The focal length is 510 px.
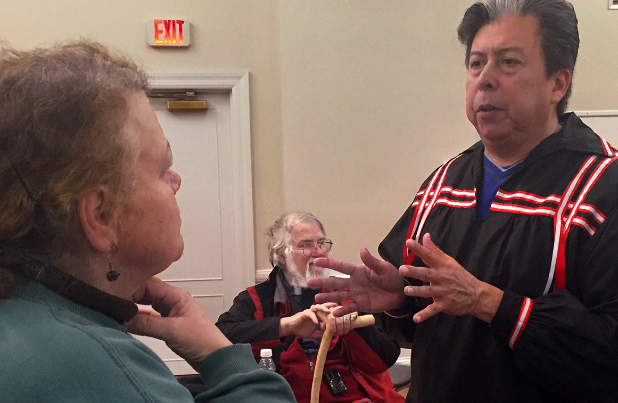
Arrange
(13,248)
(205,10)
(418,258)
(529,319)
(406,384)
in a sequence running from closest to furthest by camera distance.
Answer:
(13,248), (529,319), (418,258), (406,384), (205,10)

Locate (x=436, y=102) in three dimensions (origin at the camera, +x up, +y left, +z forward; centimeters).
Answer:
(72, -93, 373)

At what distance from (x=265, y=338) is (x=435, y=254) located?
137cm

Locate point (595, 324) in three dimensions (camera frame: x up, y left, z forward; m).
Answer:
(-0.24, -0.57, 1.01)

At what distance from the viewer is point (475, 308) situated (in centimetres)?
106

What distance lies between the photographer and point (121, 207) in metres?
0.68

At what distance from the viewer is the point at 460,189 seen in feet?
4.30

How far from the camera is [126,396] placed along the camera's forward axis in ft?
1.89

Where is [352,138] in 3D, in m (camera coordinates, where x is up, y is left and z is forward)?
(0.46, -0.31, 3.72)

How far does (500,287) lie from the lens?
3.78 ft

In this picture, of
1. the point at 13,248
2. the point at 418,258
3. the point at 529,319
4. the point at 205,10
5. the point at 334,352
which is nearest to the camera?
the point at 13,248

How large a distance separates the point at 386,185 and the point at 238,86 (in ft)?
4.41

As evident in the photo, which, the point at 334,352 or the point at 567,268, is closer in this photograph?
the point at 567,268

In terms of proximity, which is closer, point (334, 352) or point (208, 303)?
point (334, 352)

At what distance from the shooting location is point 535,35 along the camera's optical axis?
3.91 feet

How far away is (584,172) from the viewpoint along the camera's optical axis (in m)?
1.11

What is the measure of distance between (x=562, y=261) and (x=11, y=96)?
104cm

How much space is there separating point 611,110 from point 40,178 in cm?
411

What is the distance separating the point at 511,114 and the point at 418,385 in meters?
0.71

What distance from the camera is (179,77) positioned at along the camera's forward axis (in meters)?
3.81

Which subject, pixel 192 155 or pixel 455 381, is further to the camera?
pixel 192 155

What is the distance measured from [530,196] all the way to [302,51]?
9.07 feet

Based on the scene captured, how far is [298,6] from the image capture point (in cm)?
361
